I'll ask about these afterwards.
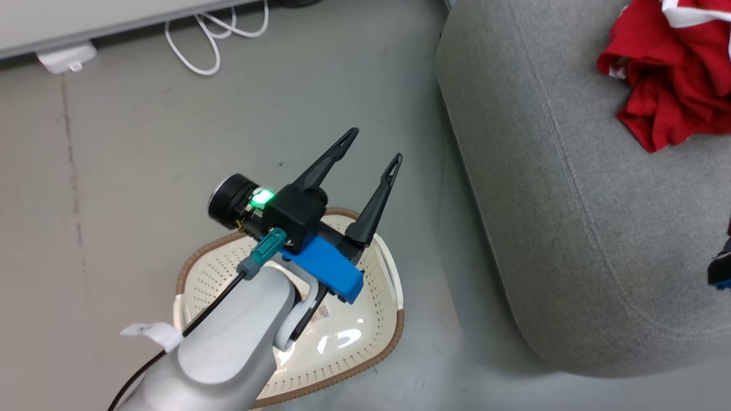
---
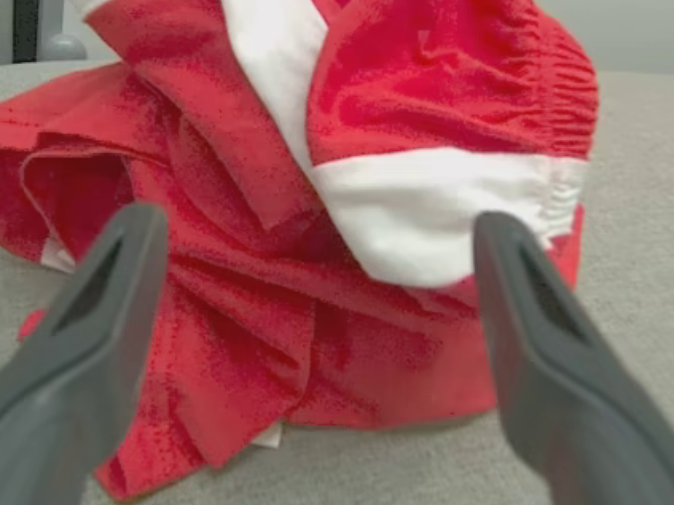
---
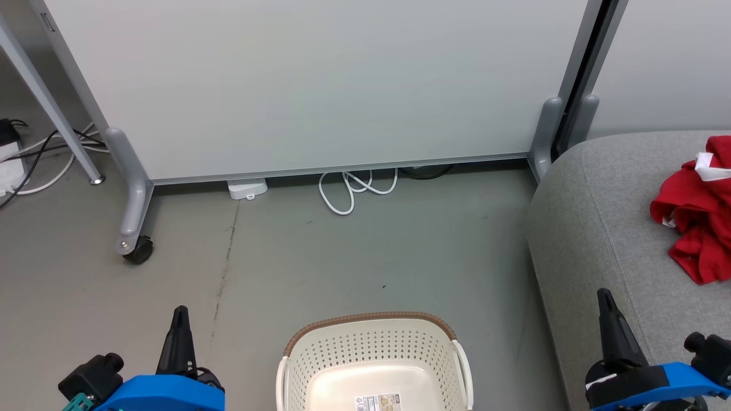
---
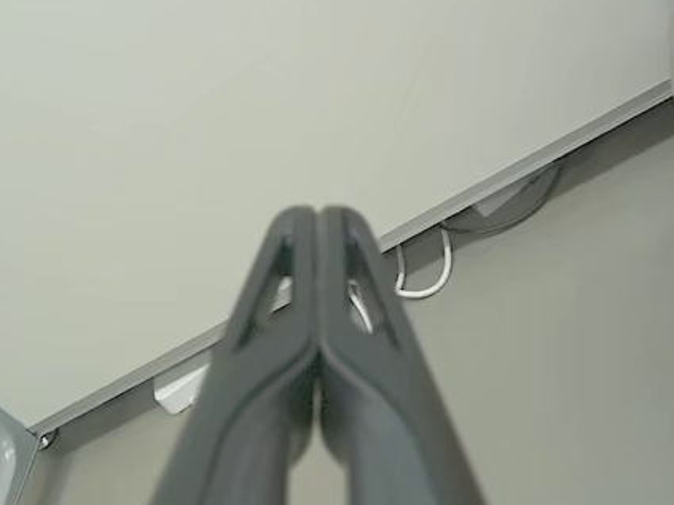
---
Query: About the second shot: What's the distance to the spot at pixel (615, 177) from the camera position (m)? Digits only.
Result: 0.418
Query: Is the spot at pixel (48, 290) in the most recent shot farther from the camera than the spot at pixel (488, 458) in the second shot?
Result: Yes.
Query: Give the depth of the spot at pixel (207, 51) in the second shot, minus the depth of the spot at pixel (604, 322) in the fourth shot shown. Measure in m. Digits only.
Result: -0.531
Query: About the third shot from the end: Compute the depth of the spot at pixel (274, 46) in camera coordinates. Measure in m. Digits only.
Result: 0.190
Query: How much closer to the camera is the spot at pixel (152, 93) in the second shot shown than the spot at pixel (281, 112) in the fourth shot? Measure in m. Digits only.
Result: 0.551
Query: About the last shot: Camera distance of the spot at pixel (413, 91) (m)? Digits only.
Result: 0.772
